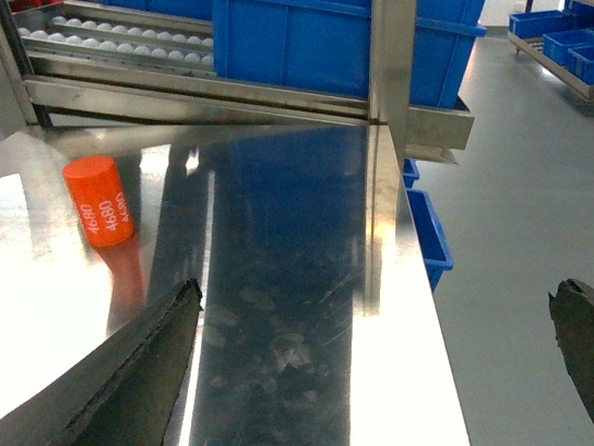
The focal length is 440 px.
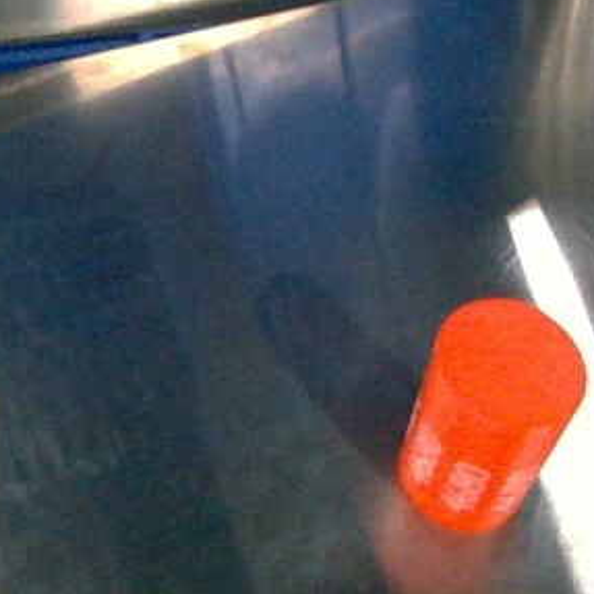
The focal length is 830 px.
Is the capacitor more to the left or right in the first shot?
left
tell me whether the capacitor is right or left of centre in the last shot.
right
